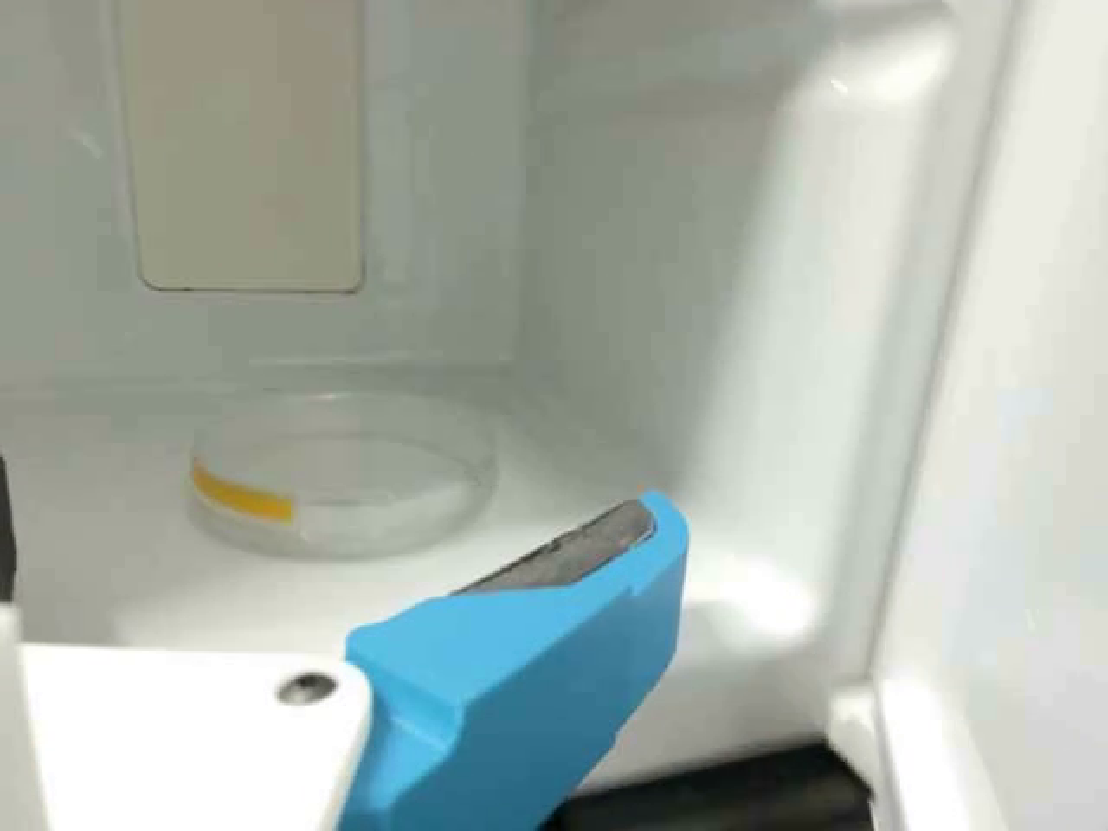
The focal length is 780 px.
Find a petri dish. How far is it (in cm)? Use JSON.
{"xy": [336, 475], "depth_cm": 27.5}
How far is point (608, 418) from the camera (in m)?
0.322
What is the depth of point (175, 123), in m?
0.353
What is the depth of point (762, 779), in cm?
20.2
